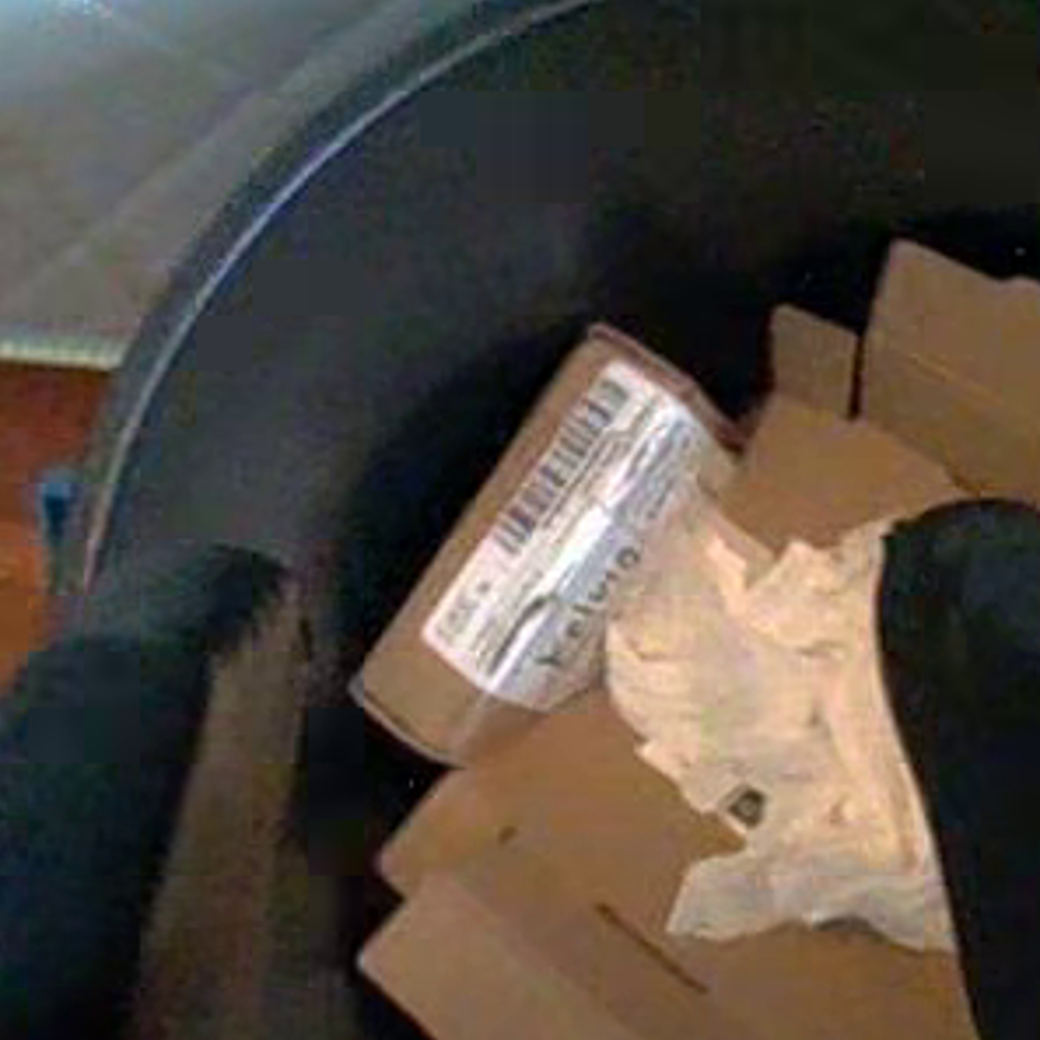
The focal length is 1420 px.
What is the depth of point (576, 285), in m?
0.369
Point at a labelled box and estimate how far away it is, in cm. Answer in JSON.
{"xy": [541, 541], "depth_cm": 38.1}
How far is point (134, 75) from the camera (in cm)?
36.3
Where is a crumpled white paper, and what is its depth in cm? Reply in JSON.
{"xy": [768, 719], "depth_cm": 37.8}
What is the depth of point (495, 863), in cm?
38.9
